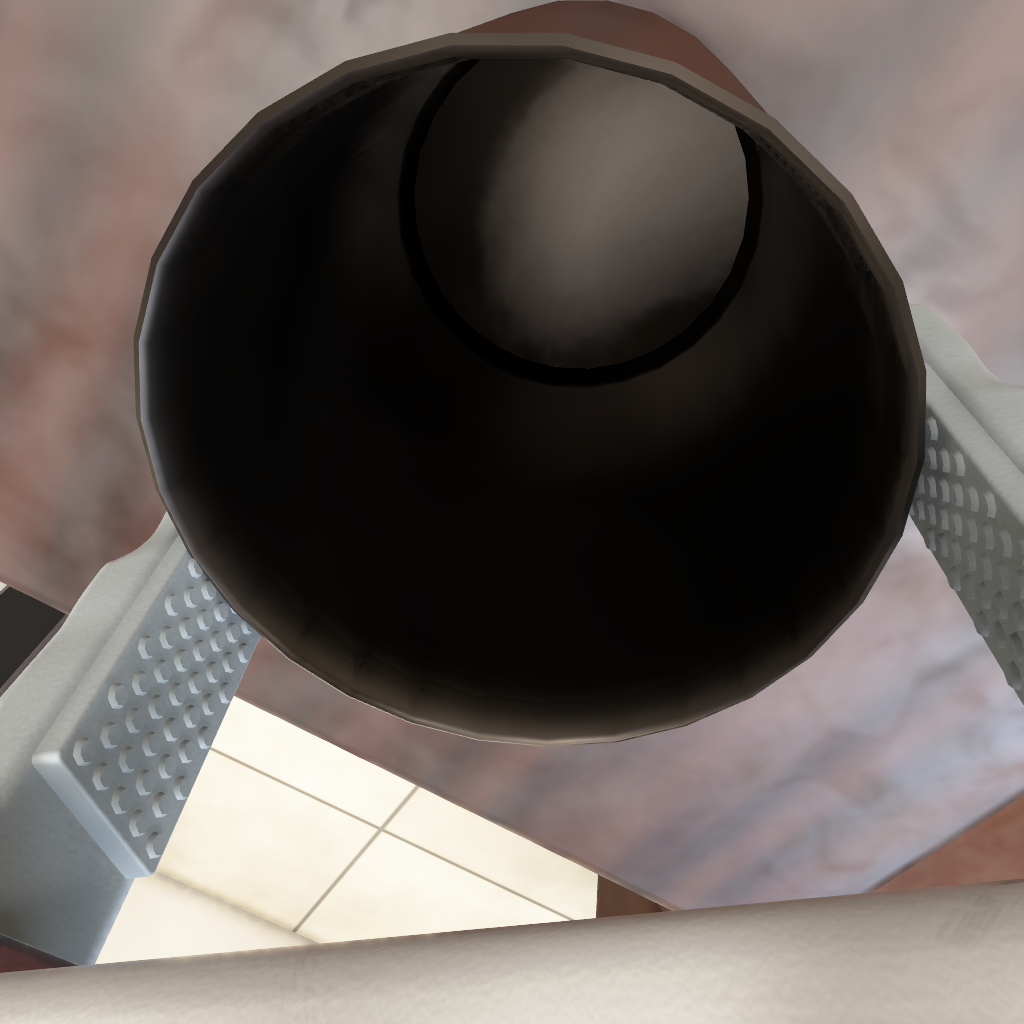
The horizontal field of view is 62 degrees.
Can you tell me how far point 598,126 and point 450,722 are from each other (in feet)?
0.498

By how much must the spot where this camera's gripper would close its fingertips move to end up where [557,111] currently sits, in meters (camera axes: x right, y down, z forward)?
(0.004, -0.085, 0.064)

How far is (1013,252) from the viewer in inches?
8.54

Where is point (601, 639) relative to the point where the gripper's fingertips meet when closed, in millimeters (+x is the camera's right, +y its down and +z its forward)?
(9, 35, 2)

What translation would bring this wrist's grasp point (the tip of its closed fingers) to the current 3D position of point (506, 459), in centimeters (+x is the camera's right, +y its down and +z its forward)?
(-0.8, 0.0, 5.7)

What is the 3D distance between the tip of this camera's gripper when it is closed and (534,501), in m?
0.045

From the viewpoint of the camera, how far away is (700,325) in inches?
9.07

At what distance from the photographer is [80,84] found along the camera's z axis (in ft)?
0.734

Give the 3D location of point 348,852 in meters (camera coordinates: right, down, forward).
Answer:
(-0.323, 0.674, 1.690)

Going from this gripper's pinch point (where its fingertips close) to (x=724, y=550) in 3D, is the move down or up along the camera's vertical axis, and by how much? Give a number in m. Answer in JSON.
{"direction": "down", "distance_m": 0.020}

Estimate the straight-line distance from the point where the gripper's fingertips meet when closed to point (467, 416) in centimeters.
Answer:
6.9

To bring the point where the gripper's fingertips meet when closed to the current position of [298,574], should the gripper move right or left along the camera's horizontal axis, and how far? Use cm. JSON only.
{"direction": "left", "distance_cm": 4.1}

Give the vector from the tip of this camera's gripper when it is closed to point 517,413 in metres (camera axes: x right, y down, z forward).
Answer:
(-0.005, -0.013, 0.077)

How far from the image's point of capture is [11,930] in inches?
3.34

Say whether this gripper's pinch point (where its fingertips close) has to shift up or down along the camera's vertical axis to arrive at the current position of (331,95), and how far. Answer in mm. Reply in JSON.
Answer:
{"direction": "up", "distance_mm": 29}

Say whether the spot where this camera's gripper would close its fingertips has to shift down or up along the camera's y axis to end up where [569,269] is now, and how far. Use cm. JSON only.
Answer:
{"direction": "up", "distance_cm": 5.2}

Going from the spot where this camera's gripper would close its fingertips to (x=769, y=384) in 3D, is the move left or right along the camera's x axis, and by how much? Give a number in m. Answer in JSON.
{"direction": "right", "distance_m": 0.044}

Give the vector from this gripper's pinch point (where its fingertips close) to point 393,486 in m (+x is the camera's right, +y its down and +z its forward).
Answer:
(-0.031, 0.008, 0.027)

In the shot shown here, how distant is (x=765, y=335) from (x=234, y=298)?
0.112 m

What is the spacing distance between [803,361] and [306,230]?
0.300ft
